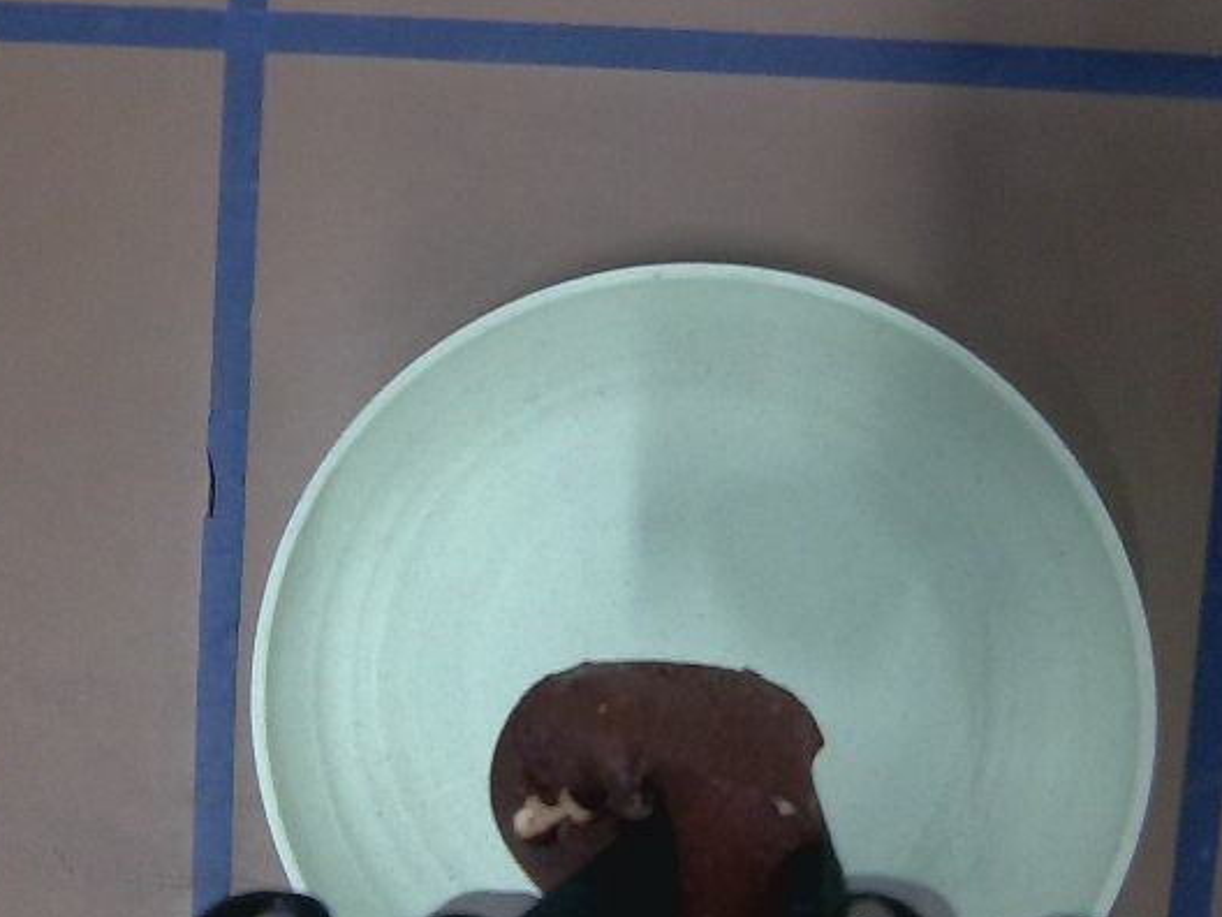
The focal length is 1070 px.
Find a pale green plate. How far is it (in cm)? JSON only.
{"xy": [709, 464], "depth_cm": 25.3}
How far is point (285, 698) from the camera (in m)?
0.247
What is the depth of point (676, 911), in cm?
12.0
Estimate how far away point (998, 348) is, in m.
0.252
